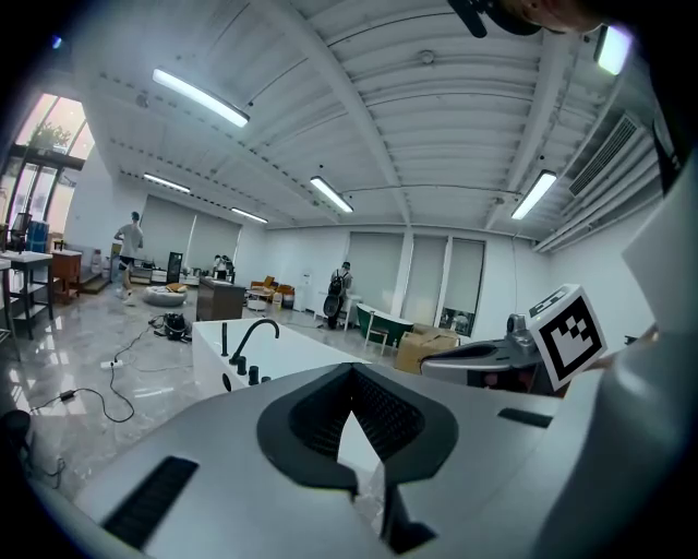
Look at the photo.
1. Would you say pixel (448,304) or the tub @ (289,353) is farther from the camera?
Pixel (448,304)
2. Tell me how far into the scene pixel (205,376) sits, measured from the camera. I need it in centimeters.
Roughly 83.9 centimeters
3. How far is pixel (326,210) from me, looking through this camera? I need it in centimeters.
Roughly 388.0 centimeters
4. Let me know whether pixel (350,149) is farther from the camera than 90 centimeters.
Yes
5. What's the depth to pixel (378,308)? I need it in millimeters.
Roughly 3988 millimeters
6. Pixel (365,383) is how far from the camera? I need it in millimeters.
Roughly 93 millimeters
